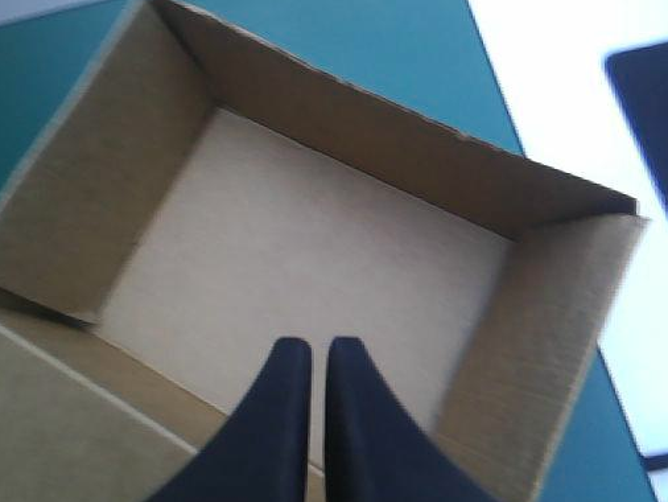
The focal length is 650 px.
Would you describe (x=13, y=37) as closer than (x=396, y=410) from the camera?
No

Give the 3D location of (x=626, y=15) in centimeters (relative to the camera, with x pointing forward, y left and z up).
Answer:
(50.1, -22.3, 18.0)

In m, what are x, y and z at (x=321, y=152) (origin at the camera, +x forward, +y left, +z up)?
(0.446, 0.009, 0.068)

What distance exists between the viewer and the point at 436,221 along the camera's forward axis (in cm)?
42.8

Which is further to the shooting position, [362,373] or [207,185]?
[207,185]

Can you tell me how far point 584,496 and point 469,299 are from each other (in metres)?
0.123

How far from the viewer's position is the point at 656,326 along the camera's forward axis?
0.447 meters

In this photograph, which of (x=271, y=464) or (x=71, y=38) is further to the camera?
(x=71, y=38)

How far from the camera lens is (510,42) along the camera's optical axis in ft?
1.643

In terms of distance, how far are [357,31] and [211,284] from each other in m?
0.216

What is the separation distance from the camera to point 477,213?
40.3 centimetres

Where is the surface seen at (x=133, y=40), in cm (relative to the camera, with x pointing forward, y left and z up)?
(34.8, 10.9, 11.5)

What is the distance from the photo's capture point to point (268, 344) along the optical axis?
415 mm

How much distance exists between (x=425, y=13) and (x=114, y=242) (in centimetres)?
27.7

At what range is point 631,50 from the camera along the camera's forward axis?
1.623ft

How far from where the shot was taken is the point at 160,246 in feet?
1.448

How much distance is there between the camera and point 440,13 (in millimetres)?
477

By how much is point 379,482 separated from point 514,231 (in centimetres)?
34.7

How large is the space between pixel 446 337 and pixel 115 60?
0.819 ft

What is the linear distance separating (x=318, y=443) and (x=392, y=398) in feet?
1.004

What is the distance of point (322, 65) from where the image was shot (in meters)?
0.473
